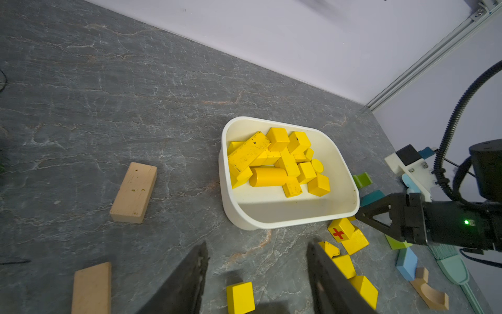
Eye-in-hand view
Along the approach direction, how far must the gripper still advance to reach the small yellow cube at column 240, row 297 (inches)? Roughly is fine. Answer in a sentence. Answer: Along where the gripper points, the separation between its tips and the small yellow cube at column 240, row 297 is 2 inches.
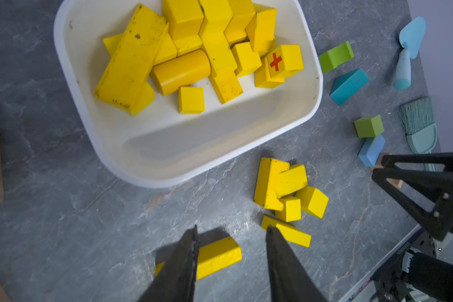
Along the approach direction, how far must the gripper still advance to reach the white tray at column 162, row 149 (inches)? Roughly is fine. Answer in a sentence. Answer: Along where the gripper points, the separation between its tips and the white tray at column 162, row 149 is 5 inches.
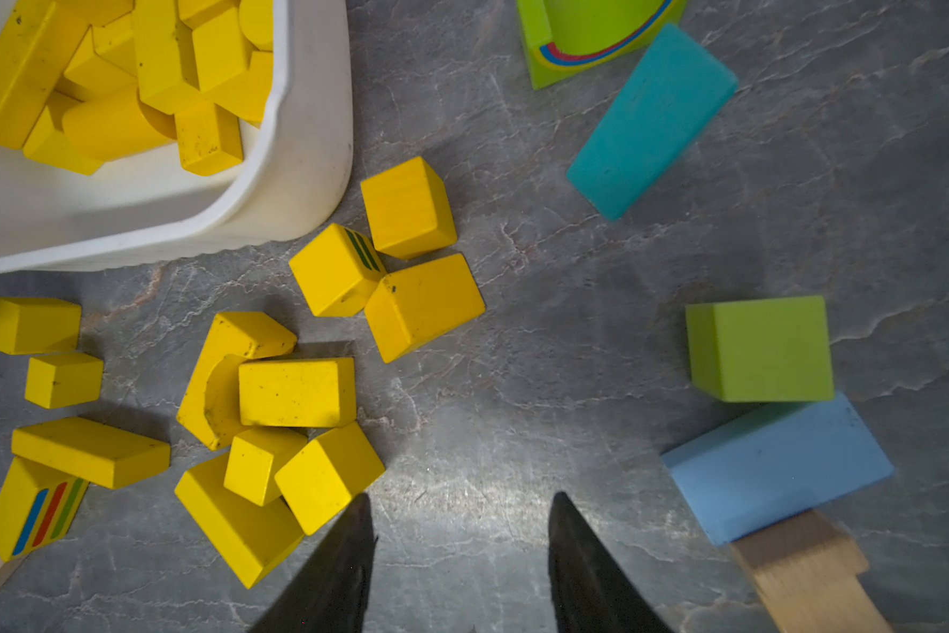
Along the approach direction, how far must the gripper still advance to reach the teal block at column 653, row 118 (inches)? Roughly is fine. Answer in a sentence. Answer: Along where the gripper points, the separation between its tips and the teal block at column 653, row 118 is 3 inches.
